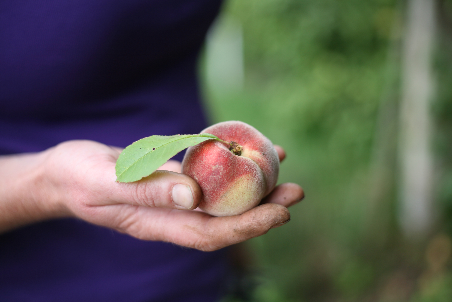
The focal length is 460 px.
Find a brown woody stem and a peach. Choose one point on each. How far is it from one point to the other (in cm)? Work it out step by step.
Brown woody stem: at (233, 147), depth ~ 32.6 cm
Peach: at (232, 168), depth ~ 30.3 cm
Gap in the image plane ~ 1.4 cm
Depth gap = 32.6 - 30.3 = 2.3 cm
Straight-line distance = sqrt(gap in the image plane**2 + depth gap**2) = sqrt(1.4**2 + 2.3**2) = 2.7 cm
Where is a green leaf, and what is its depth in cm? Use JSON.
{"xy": [152, 154], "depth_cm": 28.7}
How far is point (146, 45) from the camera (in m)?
0.417
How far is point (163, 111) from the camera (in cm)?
44.2
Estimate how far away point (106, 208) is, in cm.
30.3
